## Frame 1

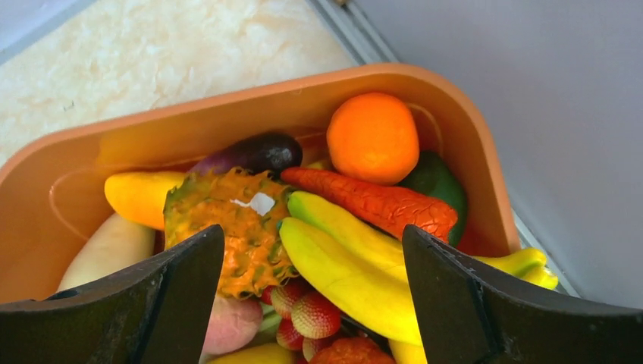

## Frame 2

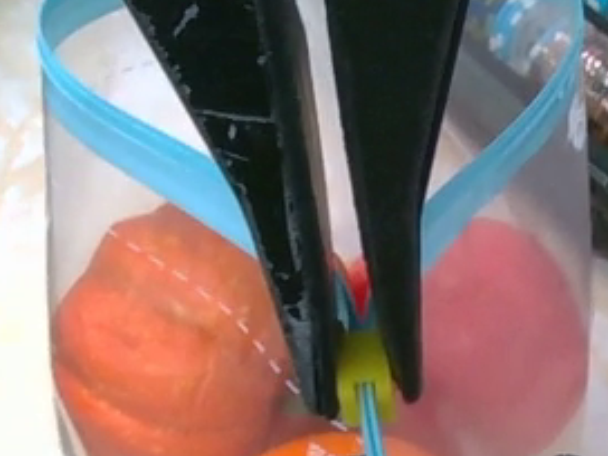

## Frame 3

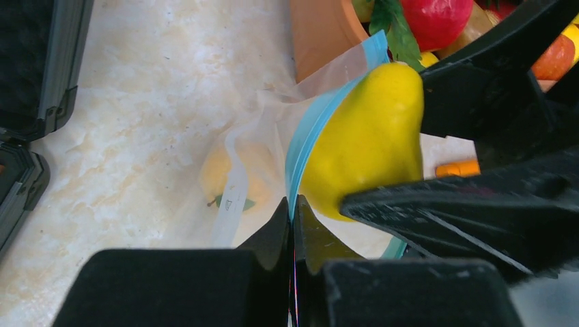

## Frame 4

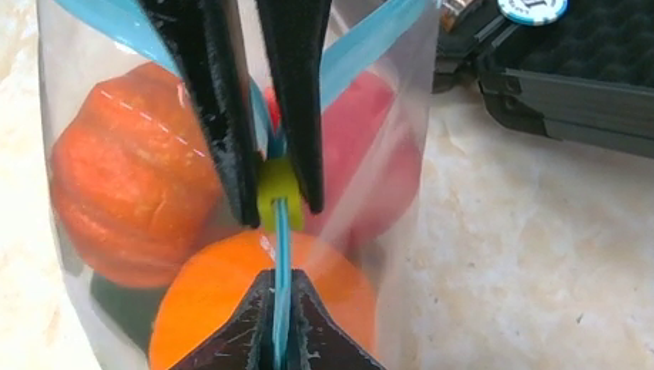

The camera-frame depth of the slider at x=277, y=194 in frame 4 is 11.3 centimeters.
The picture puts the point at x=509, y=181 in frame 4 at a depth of 39.3 centimeters.
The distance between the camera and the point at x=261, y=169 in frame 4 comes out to 11.1 centimeters.
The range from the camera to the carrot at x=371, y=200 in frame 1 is 22.8 centimeters.
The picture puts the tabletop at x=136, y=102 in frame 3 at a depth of 32.3 centimeters.
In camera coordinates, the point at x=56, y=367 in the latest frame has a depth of 31.3 centimeters.
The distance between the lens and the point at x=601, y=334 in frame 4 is 35.8 centimeters.
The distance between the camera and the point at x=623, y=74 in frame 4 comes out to 33.5 centimeters.
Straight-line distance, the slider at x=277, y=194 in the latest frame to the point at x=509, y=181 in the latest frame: 30.6 centimeters.
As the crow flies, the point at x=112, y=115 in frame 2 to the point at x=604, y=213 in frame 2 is 26.3 centimeters.
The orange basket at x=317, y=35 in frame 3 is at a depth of 29.2 centimeters.
